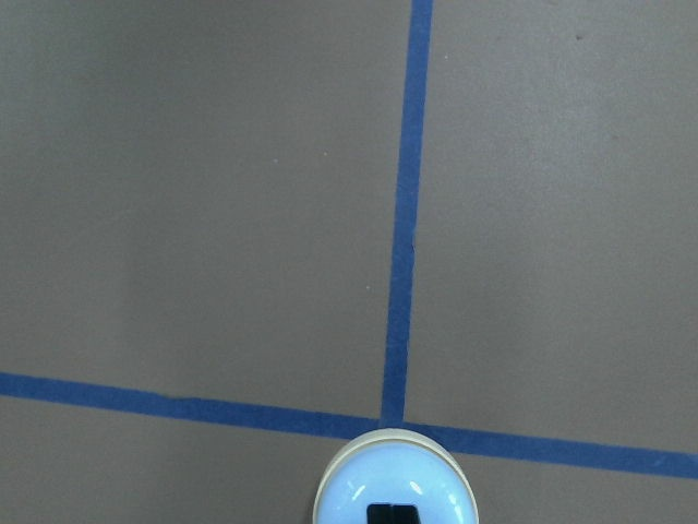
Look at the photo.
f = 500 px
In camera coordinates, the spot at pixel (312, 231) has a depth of 22.9cm.
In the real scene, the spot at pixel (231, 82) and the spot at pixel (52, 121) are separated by 9.0cm, point to point.
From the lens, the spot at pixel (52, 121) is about 24.5cm away.
